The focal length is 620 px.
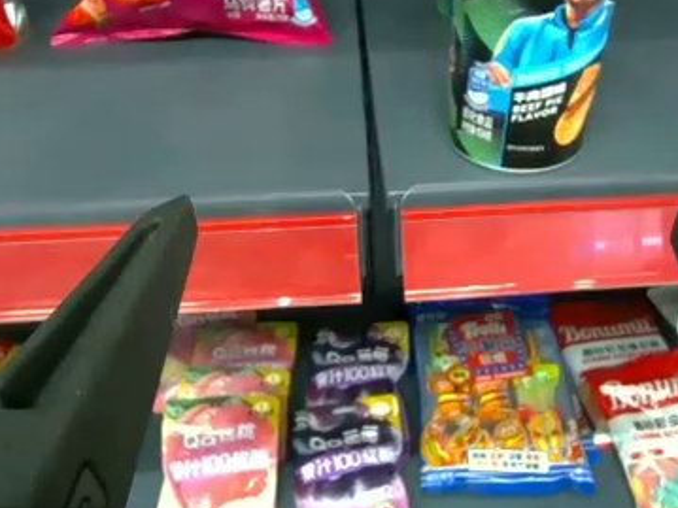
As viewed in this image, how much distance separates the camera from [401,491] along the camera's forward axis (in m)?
0.567

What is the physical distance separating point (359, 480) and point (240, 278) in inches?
14.74

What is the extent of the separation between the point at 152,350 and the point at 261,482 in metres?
0.514

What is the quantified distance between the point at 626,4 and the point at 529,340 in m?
0.365

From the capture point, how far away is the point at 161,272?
111 mm

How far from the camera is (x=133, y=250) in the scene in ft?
0.364

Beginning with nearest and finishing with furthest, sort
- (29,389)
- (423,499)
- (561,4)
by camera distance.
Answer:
(29,389)
(561,4)
(423,499)

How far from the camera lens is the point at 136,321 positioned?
100mm

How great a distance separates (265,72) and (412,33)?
9.9cm

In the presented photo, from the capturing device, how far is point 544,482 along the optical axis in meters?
0.557

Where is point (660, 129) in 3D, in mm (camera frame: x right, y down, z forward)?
(158, -61, 289)

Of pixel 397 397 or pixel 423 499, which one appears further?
pixel 397 397

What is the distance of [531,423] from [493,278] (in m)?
0.382

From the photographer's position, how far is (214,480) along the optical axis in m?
0.582

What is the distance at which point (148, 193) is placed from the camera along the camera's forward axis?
10.81 inches

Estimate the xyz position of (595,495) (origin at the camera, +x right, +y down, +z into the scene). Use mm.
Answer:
(242, 228, 562)

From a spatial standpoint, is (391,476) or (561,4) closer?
(561,4)

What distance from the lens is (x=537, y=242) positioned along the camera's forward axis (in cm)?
25.8

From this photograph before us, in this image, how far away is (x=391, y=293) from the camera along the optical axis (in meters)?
0.274

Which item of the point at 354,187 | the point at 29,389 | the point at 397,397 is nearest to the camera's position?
the point at 29,389

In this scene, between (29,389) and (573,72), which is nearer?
(29,389)

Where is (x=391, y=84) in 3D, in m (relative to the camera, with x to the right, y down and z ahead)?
(0.030, -0.093, 0.337)

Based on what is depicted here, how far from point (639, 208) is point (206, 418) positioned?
0.478 m
